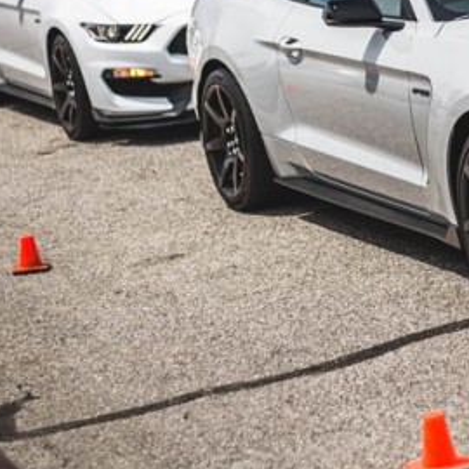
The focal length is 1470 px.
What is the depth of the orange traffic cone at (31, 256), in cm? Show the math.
Edges: (29, 233), (29, 274)
Actual size: about 20.8 cm
Size in pixels = 274 - 233 = 41 px
Depth = focal length * actual size / size in pixels = 1470 * 20.8 / 41 = 745.8 cm
